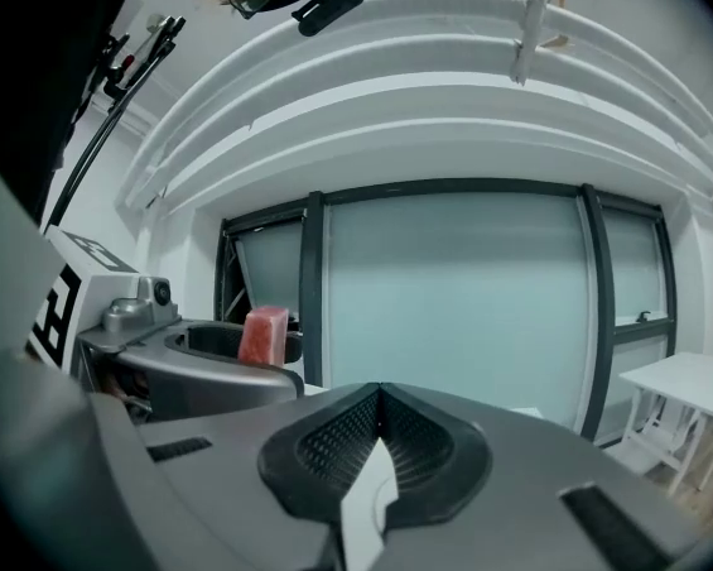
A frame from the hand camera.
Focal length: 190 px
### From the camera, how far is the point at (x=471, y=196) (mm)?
Around 813 mm

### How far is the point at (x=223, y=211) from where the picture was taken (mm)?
Around 1228 mm

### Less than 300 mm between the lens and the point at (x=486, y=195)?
No

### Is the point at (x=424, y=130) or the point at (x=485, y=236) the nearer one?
The point at (x=424, y=130)

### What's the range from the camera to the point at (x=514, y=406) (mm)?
Around 666 mm

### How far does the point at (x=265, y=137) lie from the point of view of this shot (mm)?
Around 816 mm

